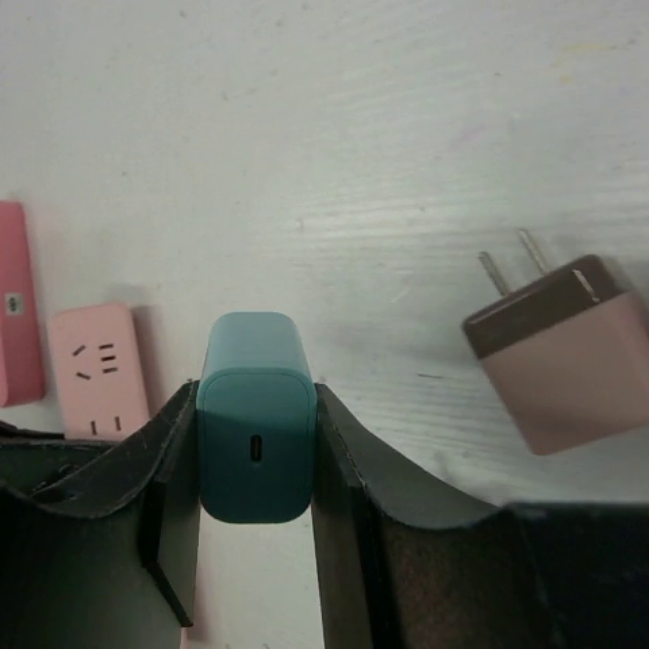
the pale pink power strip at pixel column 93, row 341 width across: 2 inches
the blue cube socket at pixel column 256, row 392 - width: 1 inch
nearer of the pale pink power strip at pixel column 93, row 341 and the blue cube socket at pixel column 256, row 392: the blue cube socket
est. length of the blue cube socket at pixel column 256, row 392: 2 inches
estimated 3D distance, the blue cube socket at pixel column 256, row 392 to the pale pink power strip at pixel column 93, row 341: 7 inches
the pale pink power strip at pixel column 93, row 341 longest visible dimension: 3 inches
